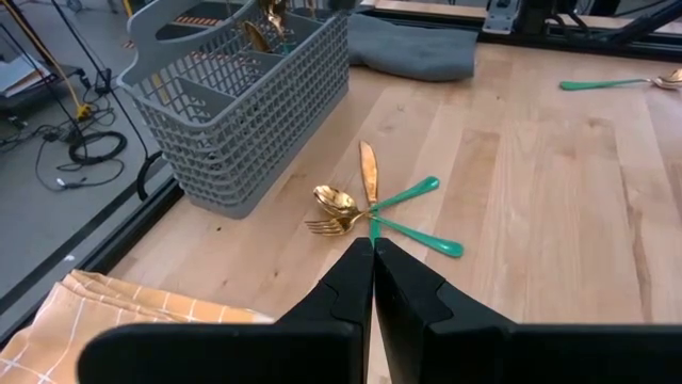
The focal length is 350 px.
To be in line with the basket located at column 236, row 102, the fingertips should slide 0.116m to the left.
To be in line with the slim green handle located at column 449, row 246, the fingertips should slide 0.096m to the right.
To be in line with the cloth located at column 93, row 303, the fingertips should slide 0.222m to the left.
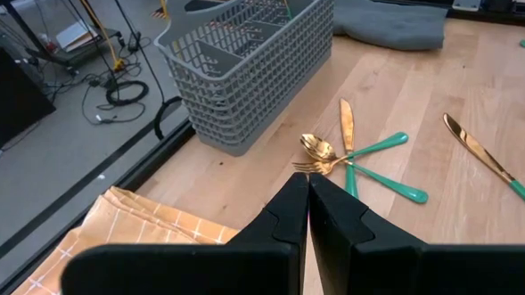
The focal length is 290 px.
To be in line with the basket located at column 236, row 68, the fingertips should slide 0.066m to the left.
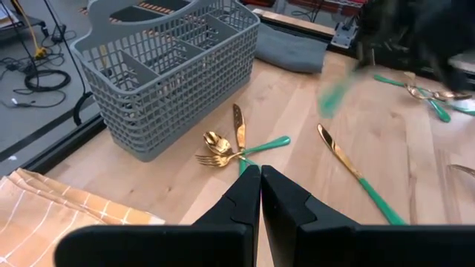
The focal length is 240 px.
To be in line with the green knife handle located at column 393, row 218, the fingertips should slide 0.205m to the right.
